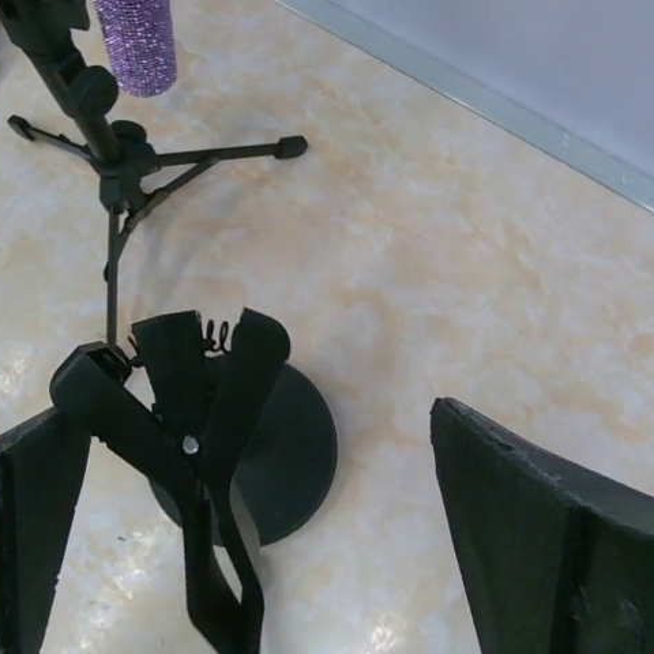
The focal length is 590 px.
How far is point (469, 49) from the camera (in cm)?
40.6
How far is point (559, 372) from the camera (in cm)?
35.0
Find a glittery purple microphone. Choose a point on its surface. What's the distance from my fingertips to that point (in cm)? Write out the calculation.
Where the fingertips would meet: at (259, 412), depth ~ 14.9 cm
Glittery purple microphone: at (141, 74), depth ~ 32.1 cm
Forward = object depth - fingertip depth = 32.1 - 14.9 = 17.2 cm
Right of the fingertips ~ -7.0 cm
Down from the fingertips ~ -16.1 cm
Straight-line distance = sqrt(forward**2 + right**2 + down**2) = sqrt(17.2**2 + (-7.0)**2 + (-16.1)**2) = 24.6 cm
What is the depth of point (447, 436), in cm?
13.5
